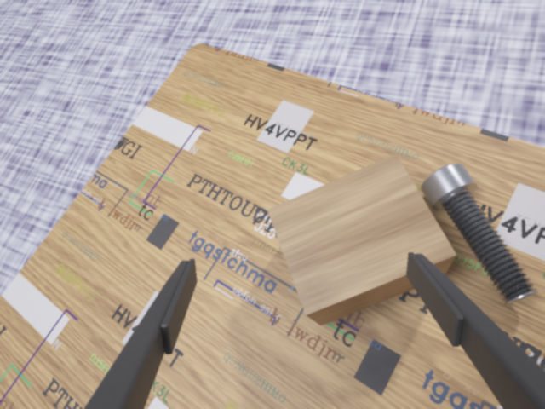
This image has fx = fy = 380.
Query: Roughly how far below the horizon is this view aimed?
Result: 62 deg
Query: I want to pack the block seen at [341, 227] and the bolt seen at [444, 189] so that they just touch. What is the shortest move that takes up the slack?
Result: 13mm
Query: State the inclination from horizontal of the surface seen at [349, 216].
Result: 0 deg
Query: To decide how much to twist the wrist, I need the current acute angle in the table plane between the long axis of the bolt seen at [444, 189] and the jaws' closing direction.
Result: 72 deg
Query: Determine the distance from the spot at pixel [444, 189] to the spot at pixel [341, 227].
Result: 75mm
